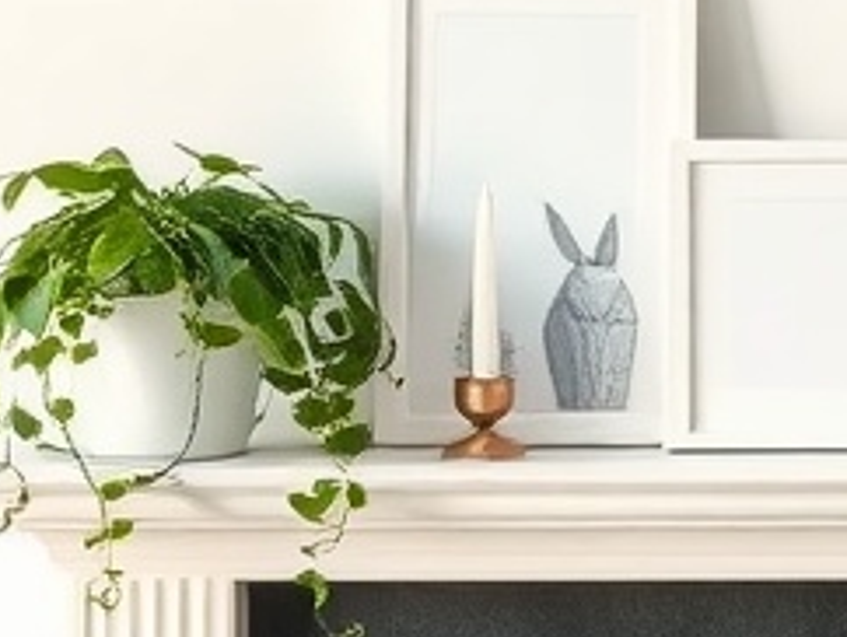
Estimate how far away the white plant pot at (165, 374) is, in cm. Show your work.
Opposite edges: (69, 384), (262, 384)
True span ≈ 15.0 cm
Span in pixels = 262 - 69 = 193 px
Focal length ≈ 2840 px
Depth = focal length × true span / span in pixels = 2840 × 15.0 / 193 = 220.7 cm
